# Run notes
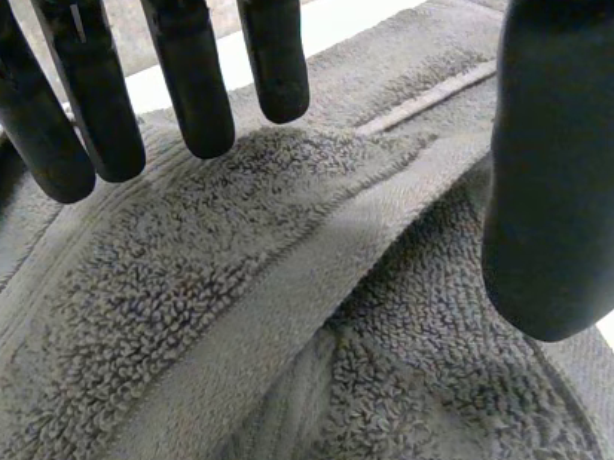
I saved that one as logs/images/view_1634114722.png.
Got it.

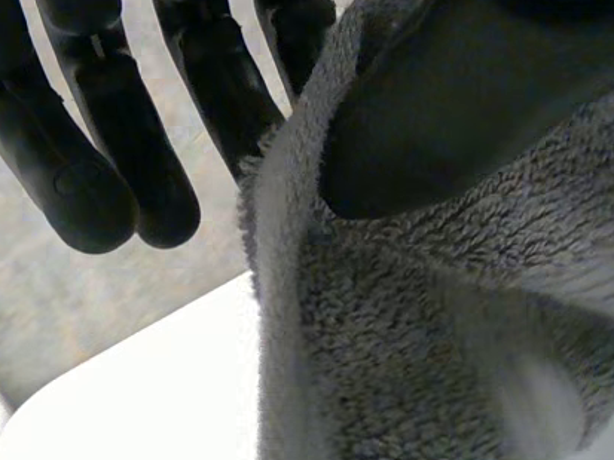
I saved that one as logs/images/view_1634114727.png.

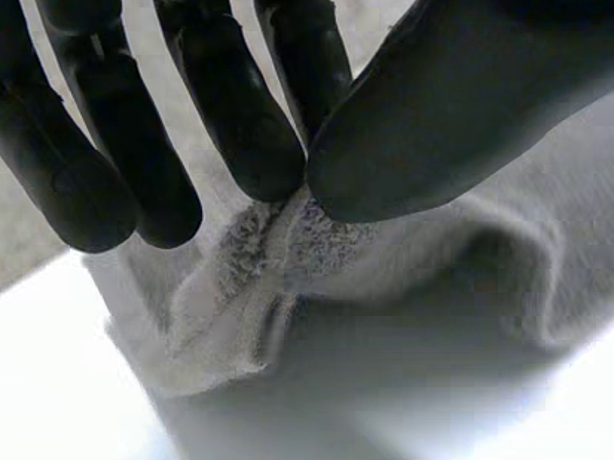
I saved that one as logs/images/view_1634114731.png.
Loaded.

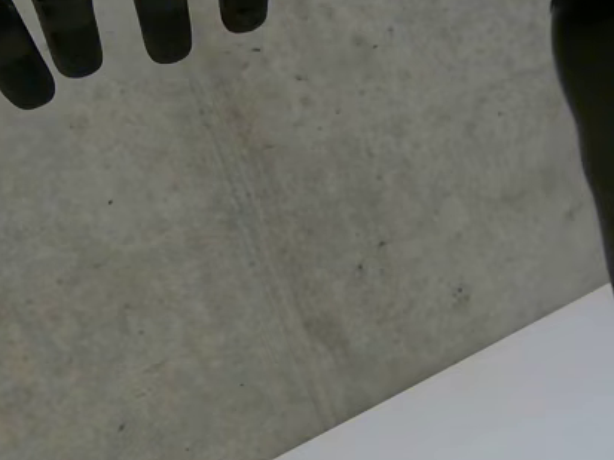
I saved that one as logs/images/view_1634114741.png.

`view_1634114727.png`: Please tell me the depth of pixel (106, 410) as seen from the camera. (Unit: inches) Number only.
18.5

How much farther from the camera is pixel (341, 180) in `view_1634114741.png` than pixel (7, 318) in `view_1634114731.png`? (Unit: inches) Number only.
7.4

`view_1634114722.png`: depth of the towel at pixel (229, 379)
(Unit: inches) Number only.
4.0

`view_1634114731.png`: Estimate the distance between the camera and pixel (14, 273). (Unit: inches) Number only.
22.7

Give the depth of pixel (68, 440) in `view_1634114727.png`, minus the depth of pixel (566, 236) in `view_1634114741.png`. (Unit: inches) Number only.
-13.2

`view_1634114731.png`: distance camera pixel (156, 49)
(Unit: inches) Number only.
24.4

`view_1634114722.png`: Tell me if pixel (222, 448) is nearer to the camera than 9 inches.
Yes

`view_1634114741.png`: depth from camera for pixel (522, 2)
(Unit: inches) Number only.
31.5

